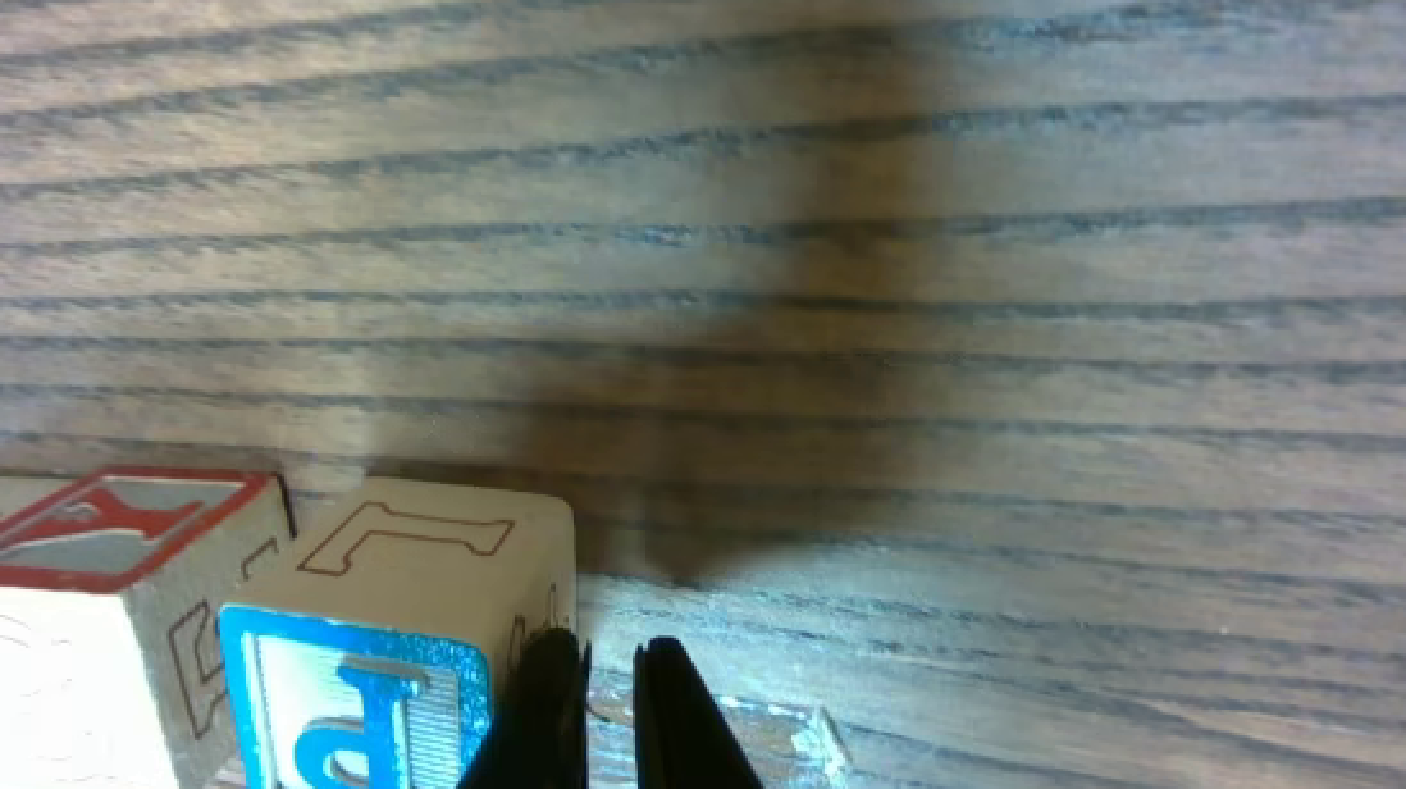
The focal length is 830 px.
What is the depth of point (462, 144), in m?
0.094
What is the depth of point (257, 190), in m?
0.101
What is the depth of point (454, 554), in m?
0.094
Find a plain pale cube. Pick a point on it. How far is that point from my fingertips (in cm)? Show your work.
Where the fingertips would meet: pixel (635, 678), depth ≈ 9.5 cm
Plain pale cube: pixel (375, 634), depth ≈ 8.2 cm
Forward = object depth − fingertip depth = 8.2 − 9.5 = -1.3 cm
Right of the fingertips ≈ -2.6 cm
Down from the fingertips ≈ -0.9 cm
Distance = √(forward² + right² + down²) = √((-1.3)² + (-2.6)² + (-0.9)²) = 3.0 cm
